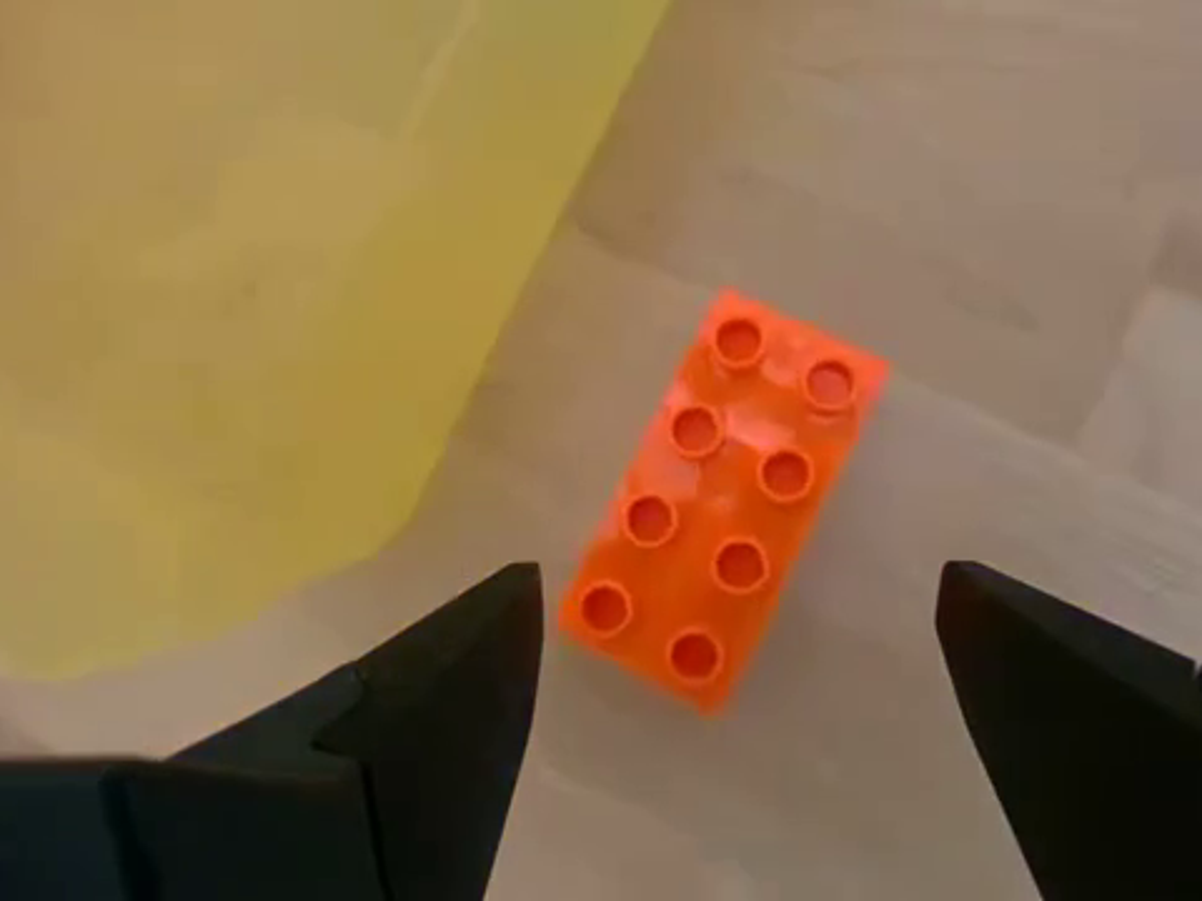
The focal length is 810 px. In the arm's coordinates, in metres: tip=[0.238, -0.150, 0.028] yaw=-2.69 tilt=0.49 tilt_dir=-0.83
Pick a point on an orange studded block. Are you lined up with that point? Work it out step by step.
Orange studded block: at (719, 496)
Spot straight below the gripper: (745, 586)
Error right in the image ~ -0.003 m
Error up in the image ~ 0.014 m
Image right, in the arm's axes = (cos(yaw), sin(yaw)) = (cos(-2.69), sin(-2.69)) = (-0.900, -0.436)
Image up, in the arm's axes = (-sin(yaw), cos(yaw)) = (0.436, -0.900)
Move = error right * image right + error up * image up = -0.003 * (-0.900, -0.436) + 0.014 * (0.436, -0.900) = (0.009, -0.011) m
Goal = tip + move = (0.238, -0.150) + (0.009, -0.011) = (0.247, -0.161) m
Length of the move = sqrt(0.009**2 + (-0.011)**2) = 0.014 m
Lined up (within 0.02 m)? 0.014 < 0.02, so yes
